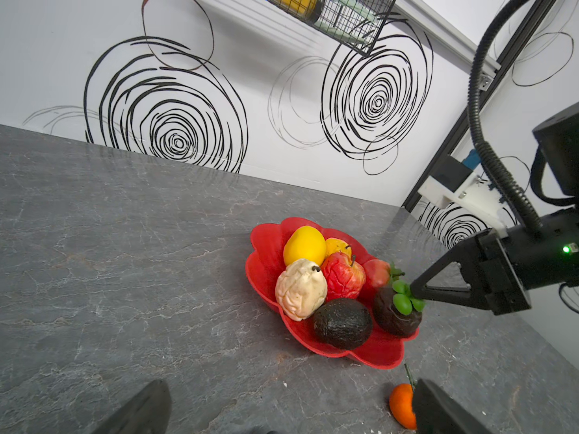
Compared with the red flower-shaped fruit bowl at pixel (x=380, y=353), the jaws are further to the left in the image.
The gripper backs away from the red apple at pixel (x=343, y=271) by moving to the left.
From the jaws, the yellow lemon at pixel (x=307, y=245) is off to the right as seen in the photo.
